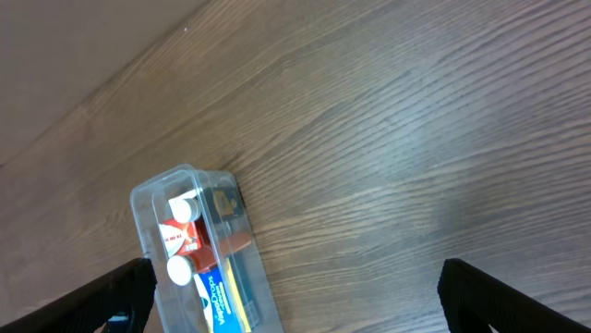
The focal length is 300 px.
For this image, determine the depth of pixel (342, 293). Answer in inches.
16.1 inches.
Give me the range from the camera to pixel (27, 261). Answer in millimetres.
767 millimetres.
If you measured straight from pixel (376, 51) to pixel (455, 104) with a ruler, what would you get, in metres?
0.117 metres.
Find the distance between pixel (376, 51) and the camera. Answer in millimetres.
381 millimetres.
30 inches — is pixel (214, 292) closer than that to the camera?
Yep.
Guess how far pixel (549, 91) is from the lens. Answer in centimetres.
30.8 centimetres.
